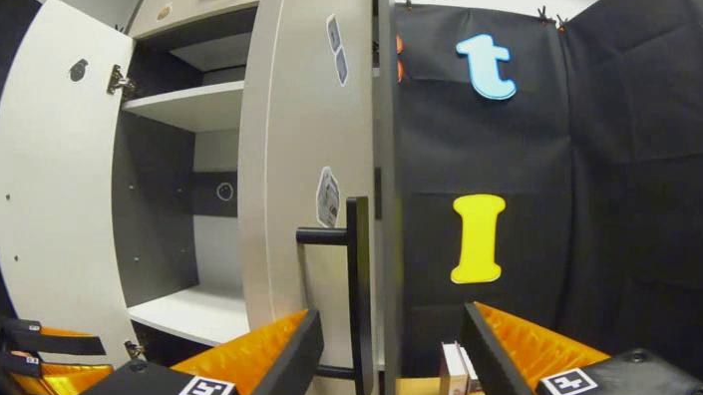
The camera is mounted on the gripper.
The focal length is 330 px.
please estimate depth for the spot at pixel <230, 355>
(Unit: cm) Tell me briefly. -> The spot at pixel <230, 355> sits 10.3 cm from the camera.
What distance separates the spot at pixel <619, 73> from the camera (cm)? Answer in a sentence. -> From the viewpoint of this photo, the spot at pixel <619, 73> is 64.1 cm away.
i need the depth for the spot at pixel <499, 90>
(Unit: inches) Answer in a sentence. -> From the viewpoint of this photo, the spot at pixel <499, 90> is 35.1 in away.
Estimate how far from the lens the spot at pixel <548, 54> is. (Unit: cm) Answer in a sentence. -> The estimated depth of the spot at pixel <548, 54> from the camera is 88.3 cm.
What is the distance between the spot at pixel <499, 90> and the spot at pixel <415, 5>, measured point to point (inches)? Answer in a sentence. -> The distance of the spot at pixel <499, 90> from the spot at pixel <415, 5> is about 18.4 in.
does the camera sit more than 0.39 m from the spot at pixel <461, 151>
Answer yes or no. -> yes
